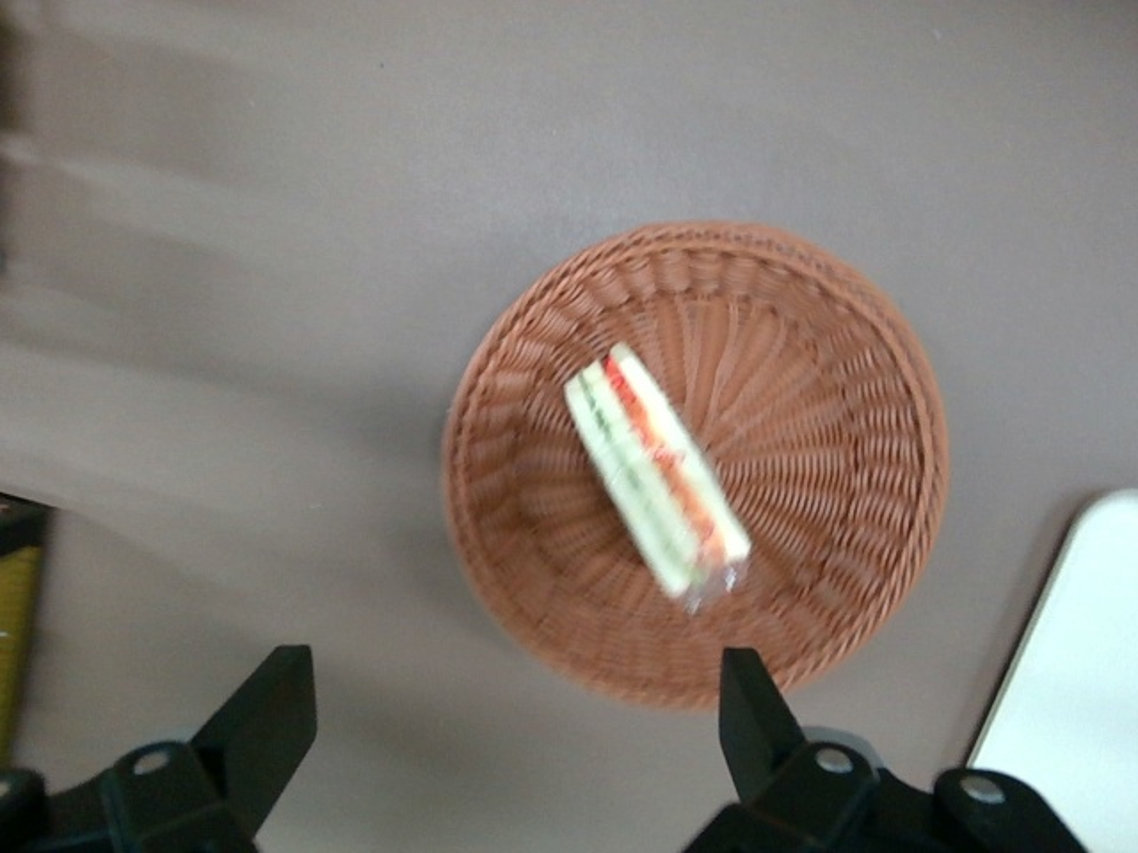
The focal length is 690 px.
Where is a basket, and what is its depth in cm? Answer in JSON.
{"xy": [795, 374], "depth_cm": 42.8}
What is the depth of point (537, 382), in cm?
43.4
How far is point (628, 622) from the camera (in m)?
0.453
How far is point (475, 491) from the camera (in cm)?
41.7
